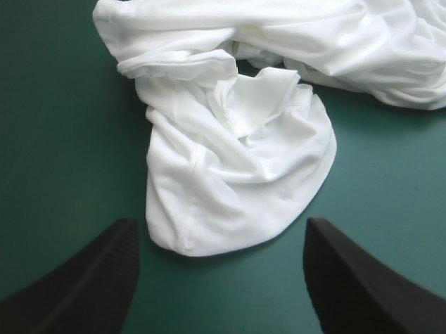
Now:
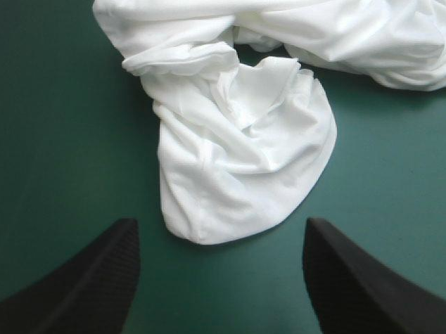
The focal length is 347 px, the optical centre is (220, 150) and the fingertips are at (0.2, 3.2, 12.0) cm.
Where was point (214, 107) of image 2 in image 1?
[210, 114]
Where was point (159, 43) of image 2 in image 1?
[157, 47]
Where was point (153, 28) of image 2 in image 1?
[152, 36]
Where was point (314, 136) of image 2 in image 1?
[314, 146]
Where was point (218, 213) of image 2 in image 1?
[209, 221]
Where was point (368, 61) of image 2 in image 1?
[369, 76]
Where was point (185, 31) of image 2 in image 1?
[184, 39]
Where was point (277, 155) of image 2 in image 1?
[274, 165]
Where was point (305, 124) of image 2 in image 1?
[304, 135]
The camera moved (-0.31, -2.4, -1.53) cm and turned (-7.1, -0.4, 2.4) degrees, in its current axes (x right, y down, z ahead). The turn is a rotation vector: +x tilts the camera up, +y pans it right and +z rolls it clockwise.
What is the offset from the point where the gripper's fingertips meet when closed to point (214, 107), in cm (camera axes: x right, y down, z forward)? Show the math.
Match in image 1: (210, 114)
Lens distortion: small
Corrected for the turn = (210, 114) rotated by (7.1, 0.4, -2.4) degrees = (210, 70)
Shift in y = 70 - 107 = -37 px
Pixels from centre = 70 - 150 = -80 px
Depth = (focal length * move down - pixels from centre * move ahead) / shift = (347 * (-2.4) - (-80) * (-1.53)) / (-37) = (-832.8 - 122.4) / (-37) = -955.2 / (-37) = 25.8 cm
Right of the camera = (x - centre x) * depth / focal length = (214 - 220) * 25.8 / 347 = -0.4 cm
Down from the camera = (y - centre y) * depth / focal length = (107 - 150) * 25.8 / 347 = -3.2 cm
Offset = (right, down, depth) - fingertips = (-0.4, -3.2, 25.8) - (0.2, 3.2, 12.0) = (-0.6, -6.4, 13.8) cm
Between the fingers? no
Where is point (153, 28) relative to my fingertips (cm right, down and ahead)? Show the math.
Match in image 1: (152, 36)
Lens distortion: small
Corrected for the turn = (152, 36) rotated by (7.1, 0.4, -2.4) degrees = (145, -11)
Shift in y = -11 - 28 = -39 px
Pixels from centre = -11 - 150 = -161 px
Depth = (focal length * move down - pixels from centre * move ahead) / shift = (347 * (-2.4) - (-161) * (-1.53)) / (-39) = (-832.8 - 246.33) / (-39) = -1079.13 / (-39) = 27.7 cm
Right of the camera = (x - centre x) * depth / focal length = (153 - 220) * 27.7 / 347 = -5.3 cm
Down from the camera = (y - centre y) * depth / focal length = (28 - 150) * 27.7 / 347 = -9.7 cm
Offset = (right, down, depth) - fingertips = (-5.3, -9.7, 27.7) - (0.2, 3.2, 12.0) = (-5.5, -12.9, 15.7) cm
Between the fingers? no
